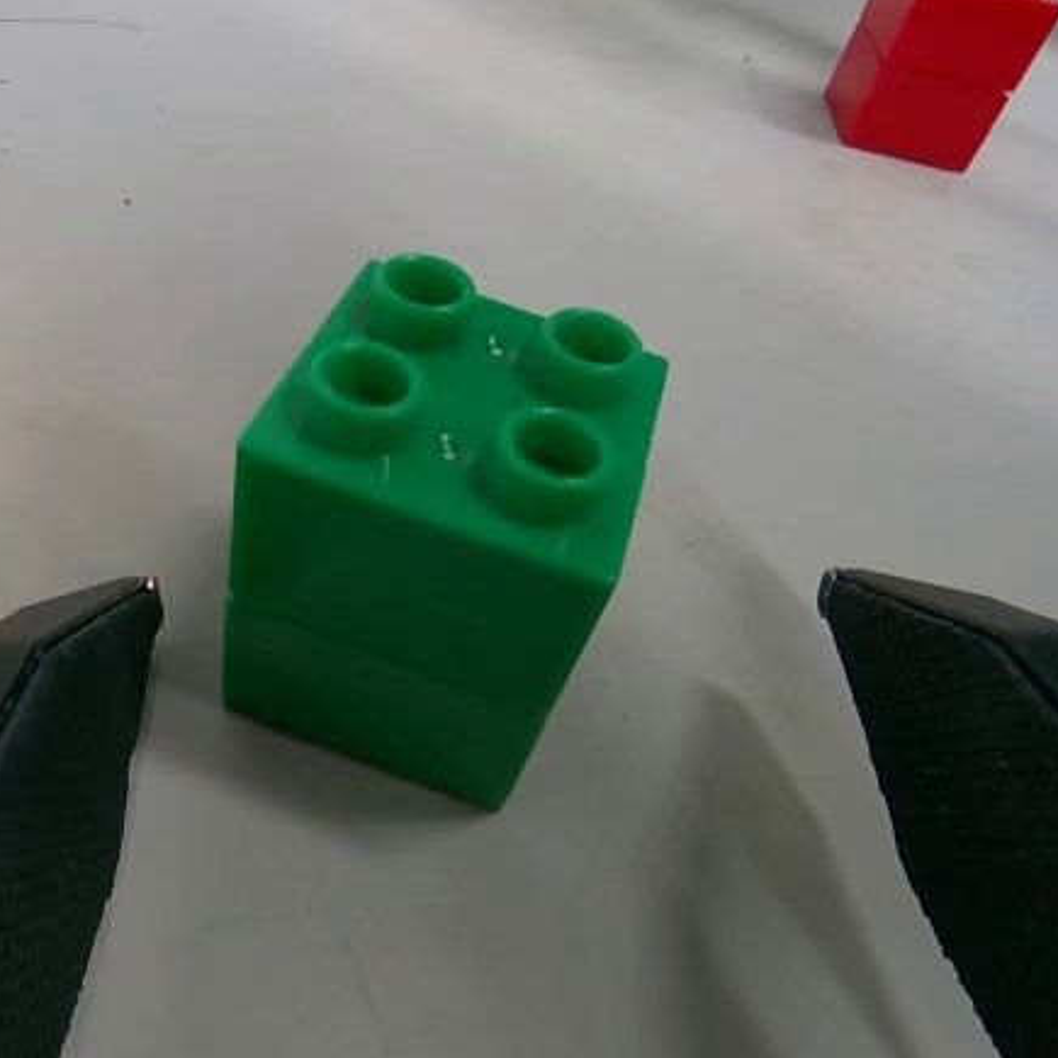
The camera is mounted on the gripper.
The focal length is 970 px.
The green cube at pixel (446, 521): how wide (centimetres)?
3.2 cm

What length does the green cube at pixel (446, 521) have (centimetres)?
4.8 cm

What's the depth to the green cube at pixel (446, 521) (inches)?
3.0 in

